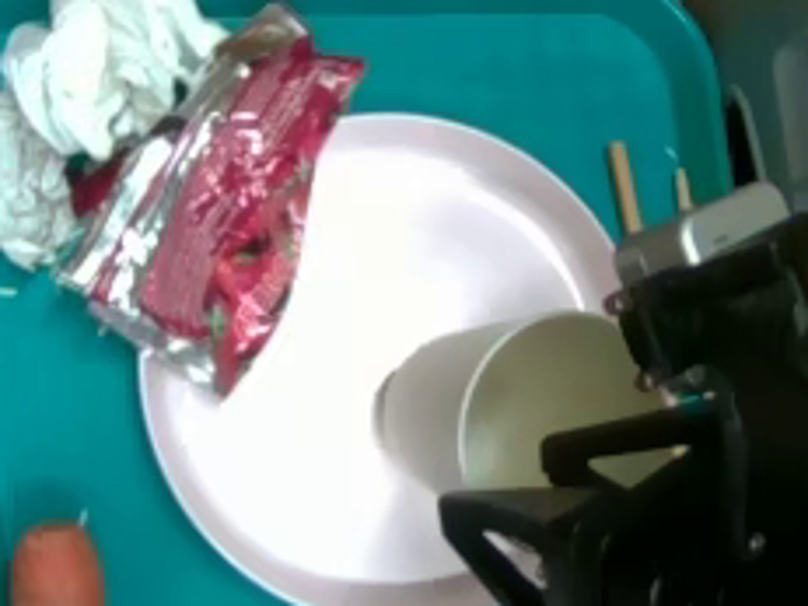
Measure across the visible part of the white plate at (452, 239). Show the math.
Real span ≈ 18.1 cm
Edge pixels: (275, 593), (453, 129)
Span in the image = √((453 - 275)² + (593 - 129)²) = 497 px
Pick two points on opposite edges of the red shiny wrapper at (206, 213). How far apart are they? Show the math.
Real span ≈ 11.3 cm
Edge pixels: (122, 333), (319, 56)
Span in the image = √((319 - 122)² + (333 - 56)²) = 340 px
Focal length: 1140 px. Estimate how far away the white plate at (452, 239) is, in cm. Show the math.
Distance = focal length · real span / span in the image = 1140 · 18.1 / 497 = 41.5 cm
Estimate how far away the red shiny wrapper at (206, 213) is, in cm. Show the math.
Distance = focal length · real span / span in the image = 1140 · 11.3 / 340 = 37.9 cm
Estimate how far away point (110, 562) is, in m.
0.396
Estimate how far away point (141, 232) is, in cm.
36.1
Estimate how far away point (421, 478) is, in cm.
41.7
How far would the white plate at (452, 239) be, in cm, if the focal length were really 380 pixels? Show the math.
Distance = focal length · real span / span in the image = 380 · 18.1 / 497 = 13.8 cm
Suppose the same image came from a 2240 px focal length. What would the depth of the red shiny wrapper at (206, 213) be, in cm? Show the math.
Distance = focal length · real span / span in the image = 2240 · 11.3 / 340 = 74.4 cm
